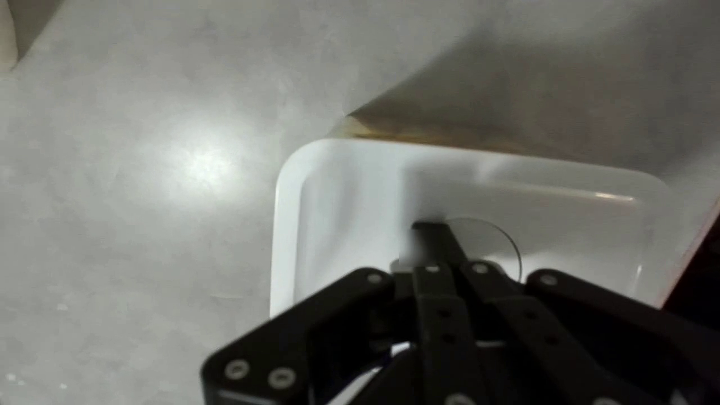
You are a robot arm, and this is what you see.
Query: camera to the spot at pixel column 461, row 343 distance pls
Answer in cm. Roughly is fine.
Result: Depth: 9 cm.
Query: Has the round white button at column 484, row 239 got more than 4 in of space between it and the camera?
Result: Yep.
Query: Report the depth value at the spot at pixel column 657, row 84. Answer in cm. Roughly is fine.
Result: I'd estimate 29 cm.
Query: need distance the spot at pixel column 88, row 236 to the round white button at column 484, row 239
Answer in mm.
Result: roughly 338 mm
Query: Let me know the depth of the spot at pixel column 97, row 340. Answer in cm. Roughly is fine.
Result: 39 cm.
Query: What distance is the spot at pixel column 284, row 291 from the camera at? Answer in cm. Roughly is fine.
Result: Estimated at 18 cm.
